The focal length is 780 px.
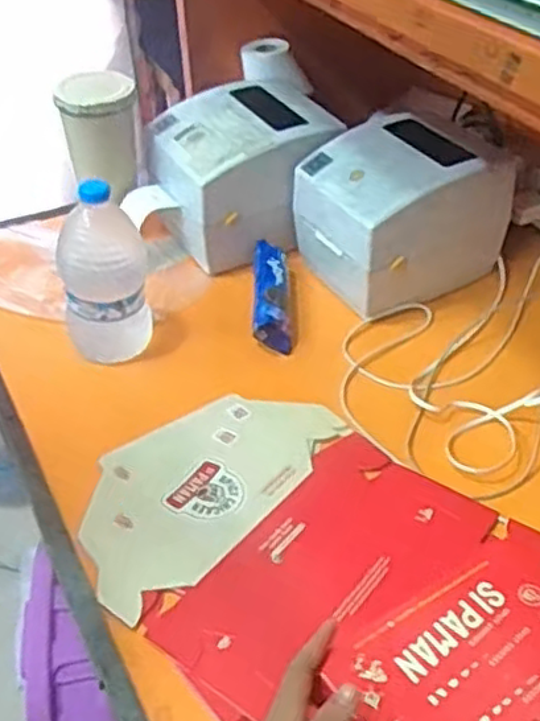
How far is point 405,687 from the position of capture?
1.485 ft

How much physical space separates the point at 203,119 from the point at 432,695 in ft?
2.494

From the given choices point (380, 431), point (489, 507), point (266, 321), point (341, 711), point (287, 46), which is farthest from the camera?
point (287, 46)

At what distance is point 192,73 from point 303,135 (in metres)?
0.242

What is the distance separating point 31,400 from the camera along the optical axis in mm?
829

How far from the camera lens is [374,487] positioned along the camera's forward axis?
73.6cm

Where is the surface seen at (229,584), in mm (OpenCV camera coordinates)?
(-34, 188, 656)

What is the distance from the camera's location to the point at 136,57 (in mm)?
2697

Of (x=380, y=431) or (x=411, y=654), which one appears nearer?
(x=411, y=654)

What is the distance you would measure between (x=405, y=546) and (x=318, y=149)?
50.6cm

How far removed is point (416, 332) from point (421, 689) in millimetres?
527

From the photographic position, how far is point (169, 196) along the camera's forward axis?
1012mm

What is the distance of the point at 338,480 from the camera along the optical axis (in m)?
0.741

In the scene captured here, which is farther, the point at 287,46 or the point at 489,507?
the point at 287,46

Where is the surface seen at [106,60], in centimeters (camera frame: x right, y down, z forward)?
(-54.4, -100.0, 266.1)

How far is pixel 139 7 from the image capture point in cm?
262.5

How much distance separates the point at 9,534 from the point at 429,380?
1206mm

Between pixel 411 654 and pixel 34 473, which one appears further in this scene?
pixel 34 473

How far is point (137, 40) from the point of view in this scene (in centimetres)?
269.1

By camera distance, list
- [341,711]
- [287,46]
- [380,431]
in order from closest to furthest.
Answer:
[341,711] → [380,431] → [287,46]

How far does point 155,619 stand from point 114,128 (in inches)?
24.05

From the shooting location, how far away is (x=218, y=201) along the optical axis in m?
0.951

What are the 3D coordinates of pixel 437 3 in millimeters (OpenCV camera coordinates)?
(121, -258, 568)
